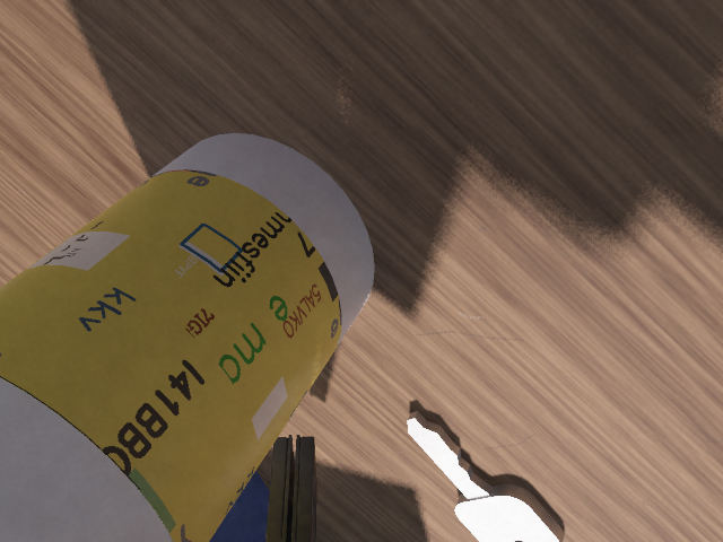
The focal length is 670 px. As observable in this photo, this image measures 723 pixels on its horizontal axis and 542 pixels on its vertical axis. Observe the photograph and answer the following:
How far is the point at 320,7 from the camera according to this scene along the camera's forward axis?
0.102 meters

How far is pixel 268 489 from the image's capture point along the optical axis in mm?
192

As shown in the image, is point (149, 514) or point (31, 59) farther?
point (31, 59)

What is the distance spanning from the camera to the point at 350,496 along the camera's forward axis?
177 mm

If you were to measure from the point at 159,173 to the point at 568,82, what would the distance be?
0.068 m

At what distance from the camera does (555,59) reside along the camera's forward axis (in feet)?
0.303

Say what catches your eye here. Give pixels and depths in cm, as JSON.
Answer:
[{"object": "bottle", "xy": [125, 363], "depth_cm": 8.0}, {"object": "key", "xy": [485, 500], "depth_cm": 14.9}]

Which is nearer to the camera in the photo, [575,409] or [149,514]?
[149,514]

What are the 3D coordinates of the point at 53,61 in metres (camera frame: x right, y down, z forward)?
(-0.061, -0.041, 0.130)

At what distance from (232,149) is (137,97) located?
0.026m

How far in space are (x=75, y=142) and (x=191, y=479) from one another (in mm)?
89

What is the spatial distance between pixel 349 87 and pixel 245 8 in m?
0.021

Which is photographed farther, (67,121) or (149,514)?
(67,121)

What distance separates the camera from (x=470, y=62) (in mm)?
97

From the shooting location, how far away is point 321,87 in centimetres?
11.0

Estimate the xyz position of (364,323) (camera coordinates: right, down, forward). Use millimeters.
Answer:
(1, 11, 137)

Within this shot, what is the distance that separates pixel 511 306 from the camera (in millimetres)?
119

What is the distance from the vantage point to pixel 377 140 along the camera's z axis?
0.111 metres
